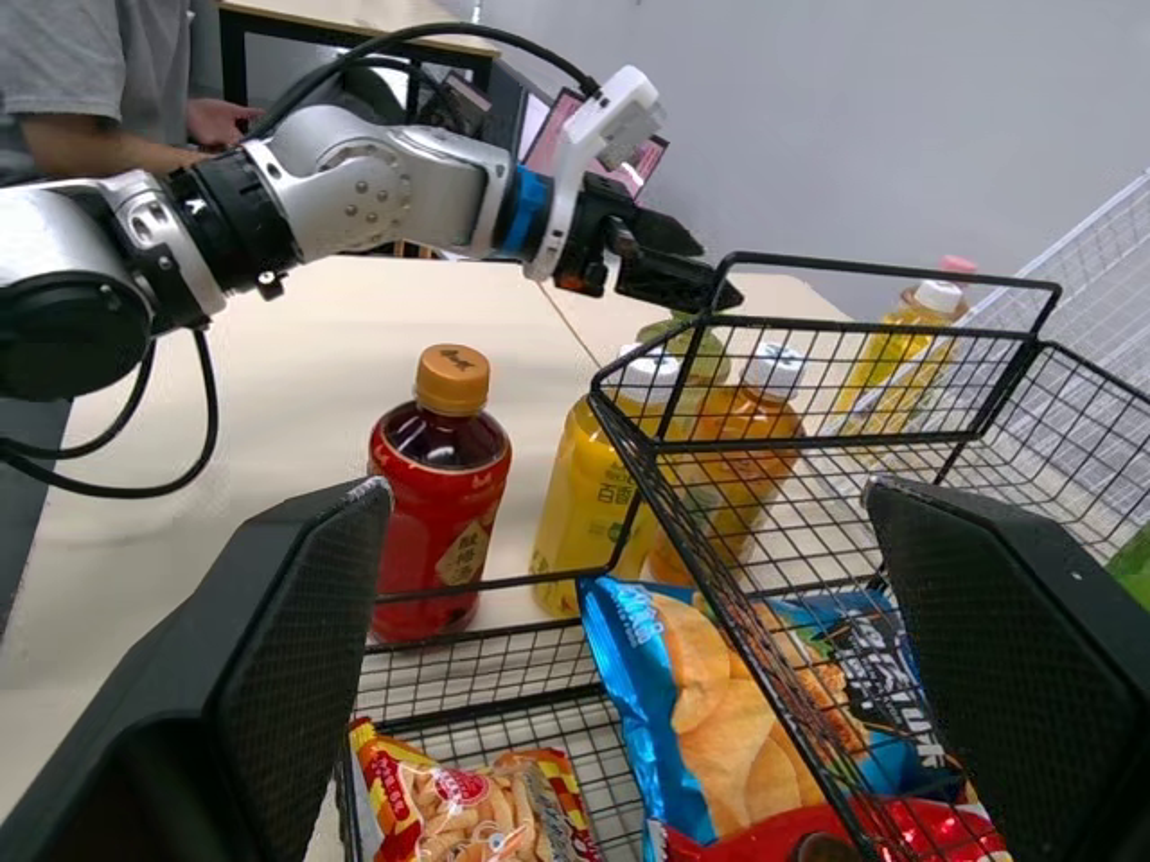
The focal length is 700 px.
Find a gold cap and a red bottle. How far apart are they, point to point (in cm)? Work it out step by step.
Gold cap: at (453, 378), depth: about 29.2 cm
Red bottle: at (441, 453), depth: about 30.2 cm
Gap in the image plane: about 3.2 cm
Depth gap = 30.2 - 29.2 = 1.0 cm
Total distance = sqrt(gap in the image plane^2 + depth gap^2) = sqrt(3.2^2 + 1.0^2) = 3.4 cm
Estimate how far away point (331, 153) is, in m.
0.299
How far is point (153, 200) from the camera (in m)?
0.282
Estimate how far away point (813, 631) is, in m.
0.328
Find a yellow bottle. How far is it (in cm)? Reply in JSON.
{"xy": [593, 489], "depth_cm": 34.2}
